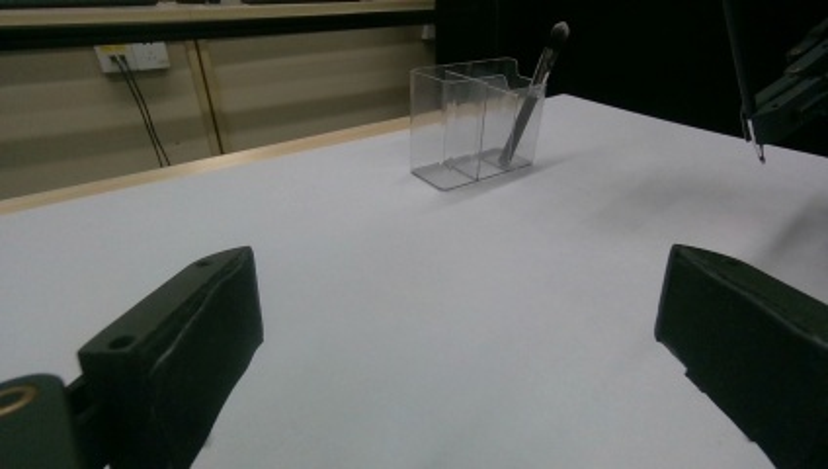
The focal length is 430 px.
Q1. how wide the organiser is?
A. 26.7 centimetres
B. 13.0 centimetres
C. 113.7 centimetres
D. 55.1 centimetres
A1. B

